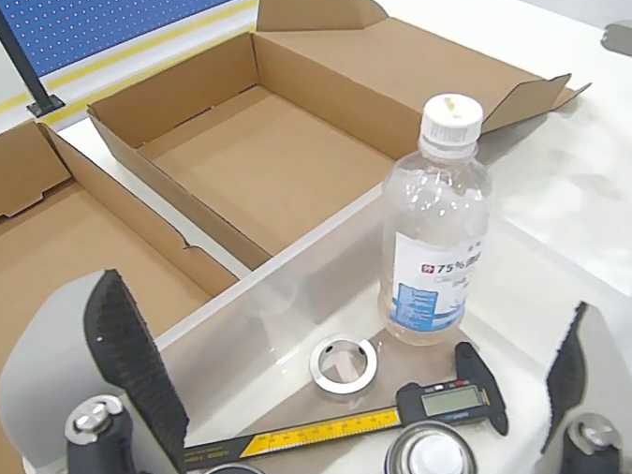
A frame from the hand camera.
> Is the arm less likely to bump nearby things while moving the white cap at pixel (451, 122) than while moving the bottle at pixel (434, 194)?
yes
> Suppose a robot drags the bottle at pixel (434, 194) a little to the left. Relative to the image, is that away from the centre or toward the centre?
toward the centre
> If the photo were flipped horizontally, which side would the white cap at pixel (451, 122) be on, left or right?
left
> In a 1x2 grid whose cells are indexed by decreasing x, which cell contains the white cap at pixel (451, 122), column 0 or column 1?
column 0
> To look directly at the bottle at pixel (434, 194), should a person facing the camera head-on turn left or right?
left
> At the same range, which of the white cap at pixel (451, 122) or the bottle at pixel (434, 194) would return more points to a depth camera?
the bottle
